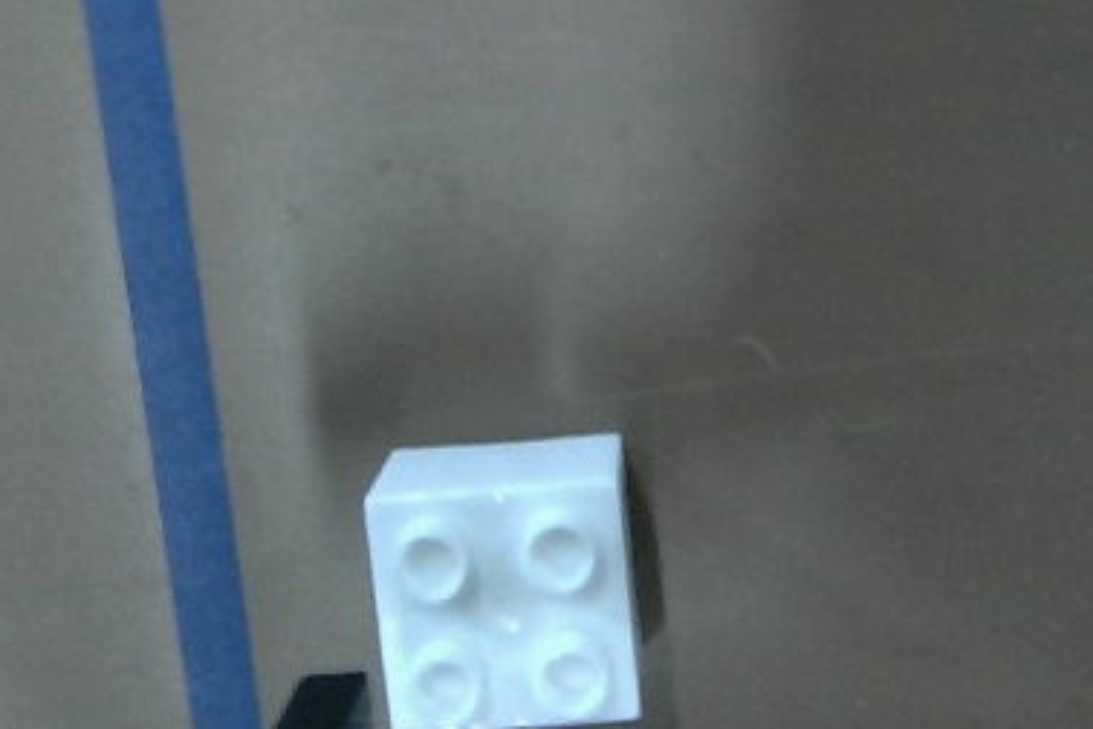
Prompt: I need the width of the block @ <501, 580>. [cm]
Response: 3.1 cm

